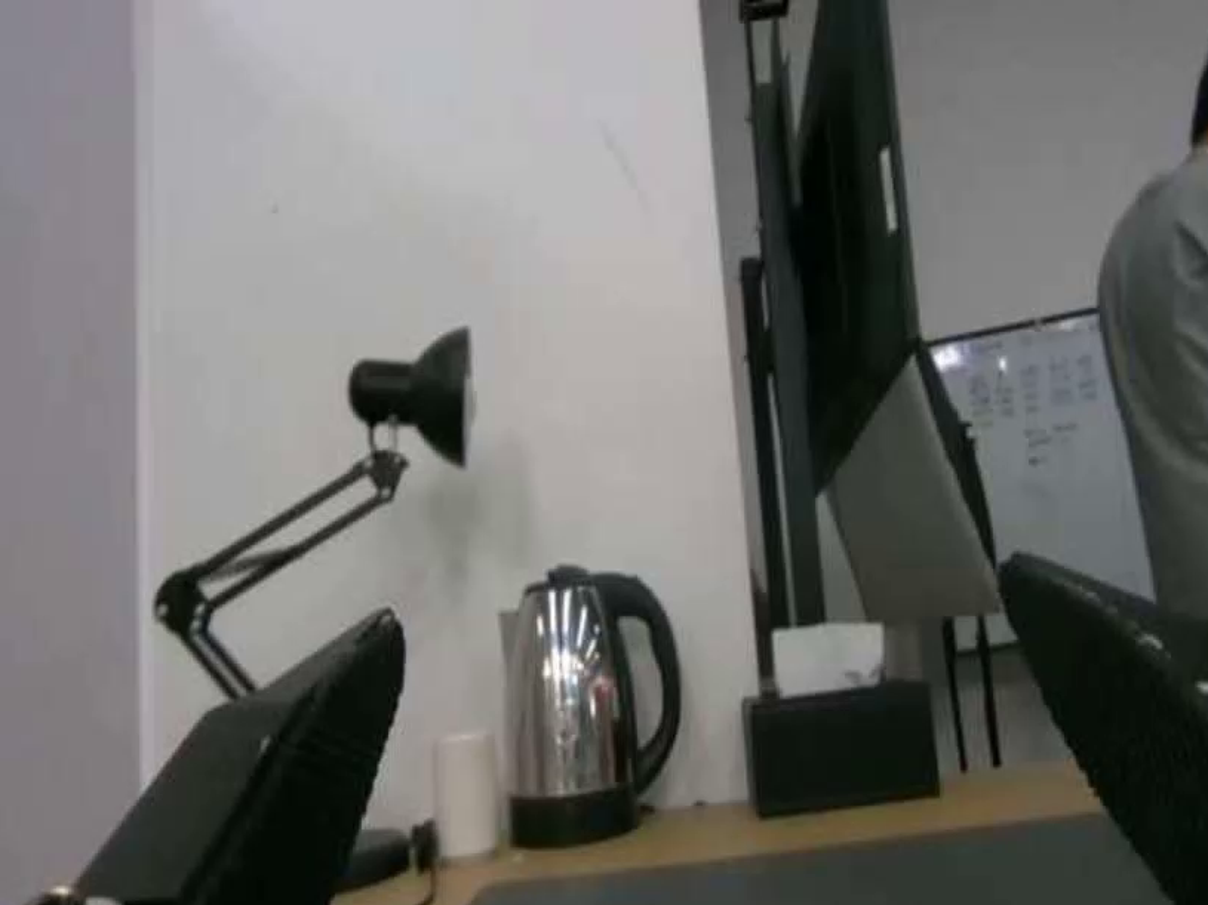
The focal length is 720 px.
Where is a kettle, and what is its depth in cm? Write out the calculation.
Pixel: (580, 767)
Edges: (506, 708), (679, 708)
Apparent size = 679 - 506 = 173 px
True size ~ 20.2 cm
Distance from the camera = focal length * true size / apparent size = 720 * 20.2 / 173 = 84.1 cm
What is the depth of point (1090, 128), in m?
2.891
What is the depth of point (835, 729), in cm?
77.5
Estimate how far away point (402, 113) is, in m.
1.011
